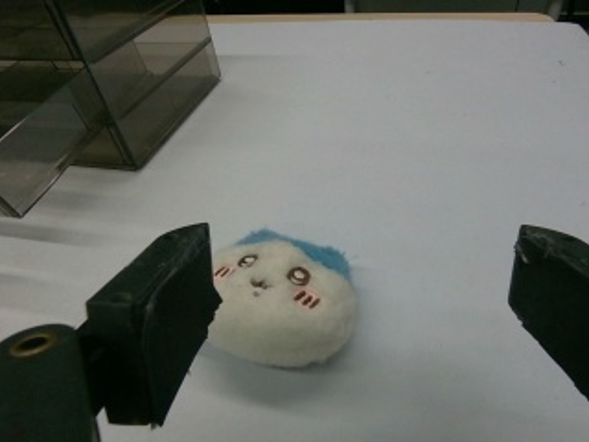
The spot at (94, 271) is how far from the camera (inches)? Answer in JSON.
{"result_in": 8}
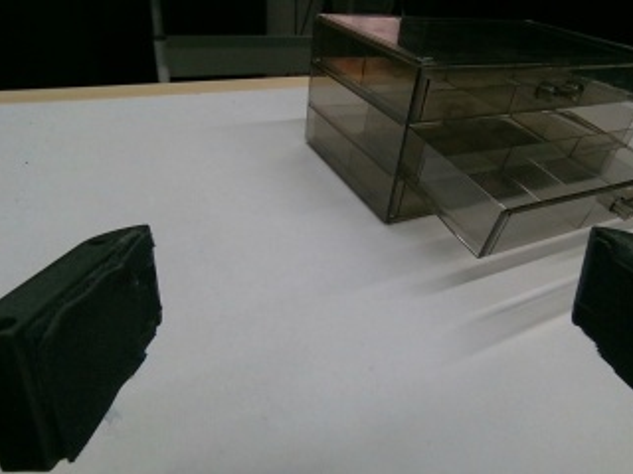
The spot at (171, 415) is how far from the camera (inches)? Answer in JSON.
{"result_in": 7}
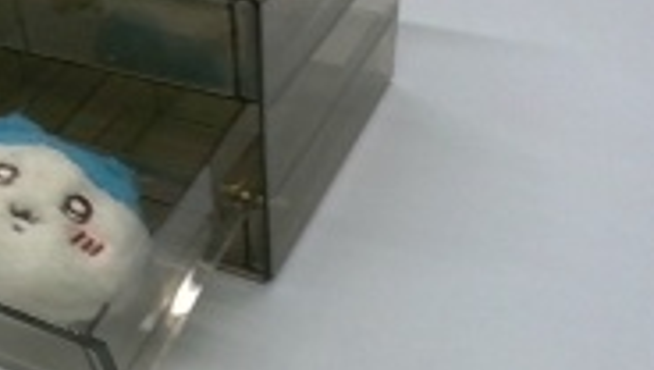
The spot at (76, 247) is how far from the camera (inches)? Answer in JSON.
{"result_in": 7}
